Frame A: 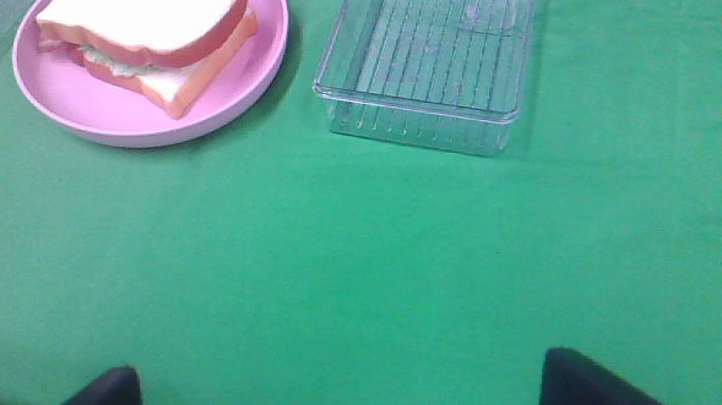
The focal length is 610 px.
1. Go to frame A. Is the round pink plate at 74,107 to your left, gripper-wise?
Yep.
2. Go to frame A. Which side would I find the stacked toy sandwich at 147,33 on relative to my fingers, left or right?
Left.
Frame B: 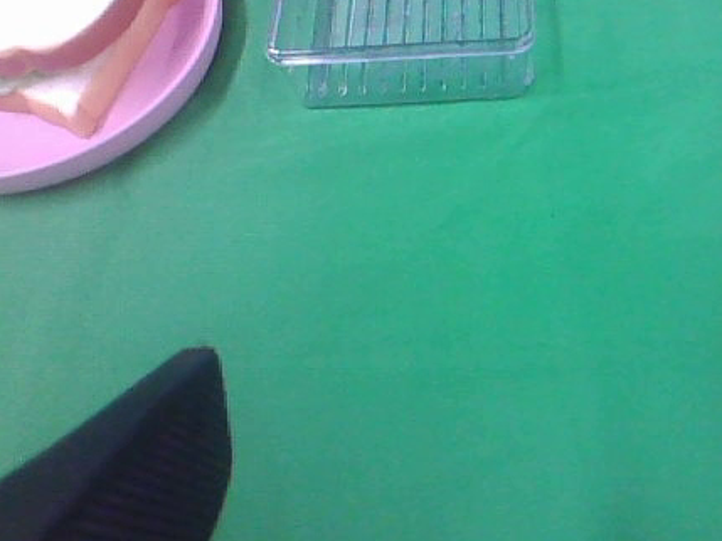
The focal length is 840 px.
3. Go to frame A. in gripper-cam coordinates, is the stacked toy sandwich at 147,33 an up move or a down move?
Up.
